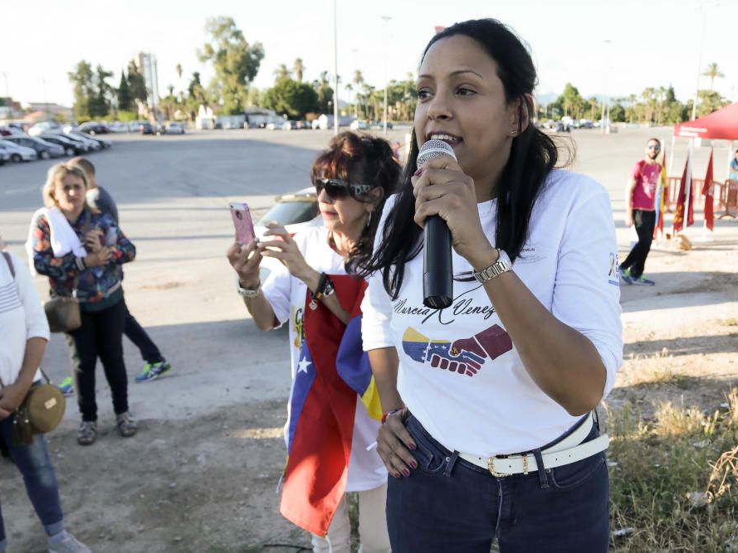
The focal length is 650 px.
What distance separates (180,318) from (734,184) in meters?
13.6

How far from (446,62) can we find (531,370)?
0.77m

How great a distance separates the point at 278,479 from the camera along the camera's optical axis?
432cm

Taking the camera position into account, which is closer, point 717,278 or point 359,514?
point 359,514

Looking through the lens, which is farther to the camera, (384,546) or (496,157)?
(384,546)

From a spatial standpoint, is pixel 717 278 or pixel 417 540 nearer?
pixel 417 540

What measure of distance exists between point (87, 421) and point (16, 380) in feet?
5.58

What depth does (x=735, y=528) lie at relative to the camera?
9.74 feet

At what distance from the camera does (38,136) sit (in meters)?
44.8

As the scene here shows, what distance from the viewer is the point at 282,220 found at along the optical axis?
7787mm

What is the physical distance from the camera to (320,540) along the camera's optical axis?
108 inches

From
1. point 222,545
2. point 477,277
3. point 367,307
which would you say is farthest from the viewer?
point 222,545

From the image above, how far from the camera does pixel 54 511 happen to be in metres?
3.52

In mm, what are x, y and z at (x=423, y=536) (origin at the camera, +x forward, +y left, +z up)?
(1752, -148, -699)

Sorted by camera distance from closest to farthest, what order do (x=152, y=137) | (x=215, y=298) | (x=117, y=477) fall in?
(x=117, y=477)
(x=215, y=298)
(x=152, y=137)

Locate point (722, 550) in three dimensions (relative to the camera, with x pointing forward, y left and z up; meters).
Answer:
(2.91, -1.59, -1.23)

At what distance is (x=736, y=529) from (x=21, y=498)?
410 cm

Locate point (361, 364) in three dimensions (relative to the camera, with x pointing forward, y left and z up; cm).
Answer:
(252, 3, -34)

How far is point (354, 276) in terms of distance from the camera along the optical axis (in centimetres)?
257

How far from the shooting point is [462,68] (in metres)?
1.55

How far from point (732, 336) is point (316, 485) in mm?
5501

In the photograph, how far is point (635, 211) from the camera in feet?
29.5

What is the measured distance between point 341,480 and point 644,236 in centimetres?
748
